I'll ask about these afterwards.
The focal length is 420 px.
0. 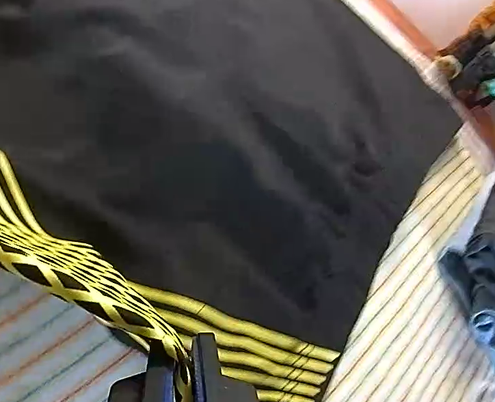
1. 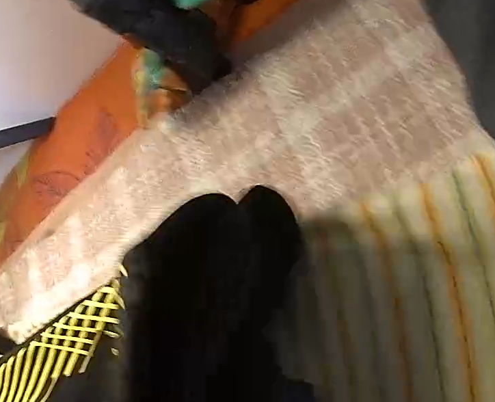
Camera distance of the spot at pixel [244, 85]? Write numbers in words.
fifteen centimetres
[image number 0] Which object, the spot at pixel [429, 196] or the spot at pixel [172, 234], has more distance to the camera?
the spot at pixel [429, 196]
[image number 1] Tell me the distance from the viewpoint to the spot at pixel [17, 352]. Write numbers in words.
twenty-one centimetres
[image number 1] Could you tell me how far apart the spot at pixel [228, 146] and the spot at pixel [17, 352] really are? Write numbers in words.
eighteen centimetres
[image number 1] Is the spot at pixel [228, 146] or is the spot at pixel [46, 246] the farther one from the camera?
the spot at pixel [46, 246]
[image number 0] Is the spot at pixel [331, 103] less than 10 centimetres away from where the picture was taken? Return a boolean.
false
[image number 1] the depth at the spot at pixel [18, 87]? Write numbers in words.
twenty-three centimetres
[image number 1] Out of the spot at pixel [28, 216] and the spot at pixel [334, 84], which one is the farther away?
the spot at pixel [28, 216]
